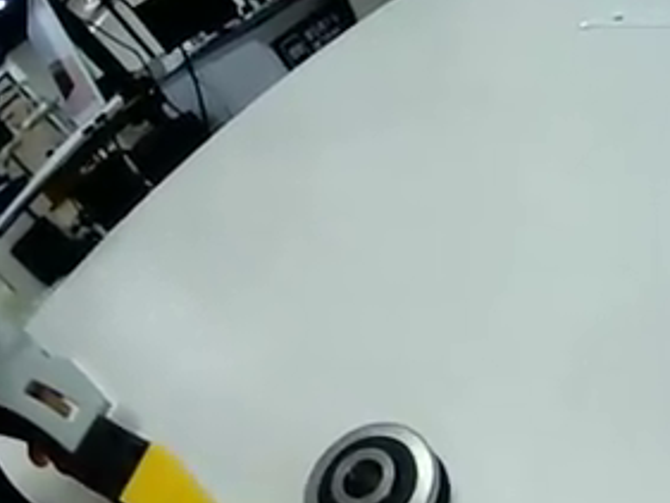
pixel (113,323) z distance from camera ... 36.2 cm.
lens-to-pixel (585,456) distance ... 12.6 cm.
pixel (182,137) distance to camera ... 257.6 cm.
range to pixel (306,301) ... 25.4 cm.
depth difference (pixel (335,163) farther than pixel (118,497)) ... 24.9 cm.
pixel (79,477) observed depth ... 13.0 cm.
